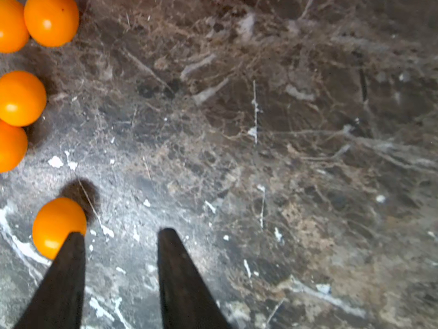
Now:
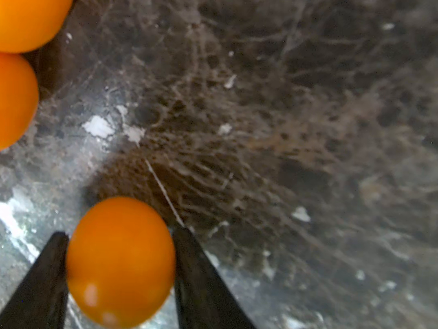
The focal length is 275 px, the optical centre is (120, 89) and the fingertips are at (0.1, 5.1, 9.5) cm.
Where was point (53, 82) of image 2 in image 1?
[34, 139]
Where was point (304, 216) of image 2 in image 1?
[148, 204]
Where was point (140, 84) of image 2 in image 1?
[75, 141]
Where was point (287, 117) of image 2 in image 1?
[136, 155]
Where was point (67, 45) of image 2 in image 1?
[43, 122]
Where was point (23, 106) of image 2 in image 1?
[20, 150]
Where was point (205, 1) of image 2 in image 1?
[101, 106]
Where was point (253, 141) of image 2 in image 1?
[124, 167]
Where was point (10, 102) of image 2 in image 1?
[15, 147]
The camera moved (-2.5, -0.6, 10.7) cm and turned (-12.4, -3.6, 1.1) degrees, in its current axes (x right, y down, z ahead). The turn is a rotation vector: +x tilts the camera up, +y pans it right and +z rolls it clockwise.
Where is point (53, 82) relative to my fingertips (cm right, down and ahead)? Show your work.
In image 1: (34, 139)
Lens distortion: small
Without the rotation = (34, 139) rotated by (12.4, 3.6, -1.1) degrees = (54, 80)
Disparity in y = 80 - 82 = -2 px, too small to triangulate
Depth by eye ≈ 9.5 cm
Right of the camera = (x - centre x) × depth / focal length = (53 - 120) × 9.5 / 275 = -2.3 cm
Down from the camera = (y - centre y) × depth / focal length = (82 - 89) × 9.5 / 275 = -0.2 cm
From the fingertips = (right, down, depth) - fingertips = (-2.3, -0.2, 9.5) - (0.1, 5.1, 9.5) = (-2.4, -5.3, 0.0) cm
Would the fingertips close on that exact spot? no
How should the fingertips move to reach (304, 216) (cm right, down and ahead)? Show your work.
In image 1: (148, 204)
Lens distortion: small
Without the rotation = (148, 204) rotated by (12.4, 3.6, -1.1) degrees = (165, 139)
Disparity in x = 165 - 304 = -139 px
Pixels from centre = 165 - 120 = 45 px
Depth = (focal length × move right - pixels from centre × move ahead) / disparity = (275 × (-2.5) - 45 × 10.7) / (-139) = (-687.5 - 481.5) / (-139) = -1169 / (-139) = 8.4 cm
Right of the camera ≈ 5.7 cm
Down from the camera ≈ 3.6 cm
From the fingertips = (right, down, depth) - fingertips = (5.7, 3.6, 8.4) - (0.1, 5.1, 9.5) = (5.6, -1.5, -1.1) cm
Would the fingertips close on that exact spot? no
